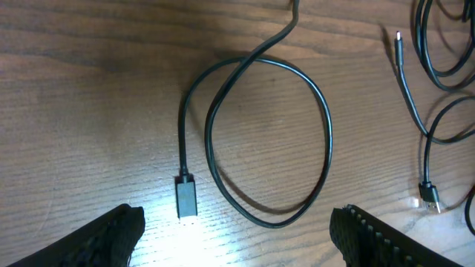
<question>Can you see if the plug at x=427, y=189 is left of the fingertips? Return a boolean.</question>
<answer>False</answer>
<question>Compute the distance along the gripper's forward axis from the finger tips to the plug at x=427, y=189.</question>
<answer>Around 0.145 m.</answer>
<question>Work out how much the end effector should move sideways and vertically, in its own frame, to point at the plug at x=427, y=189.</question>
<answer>Right: 0.214 m, down: 0.103 m.</answer>
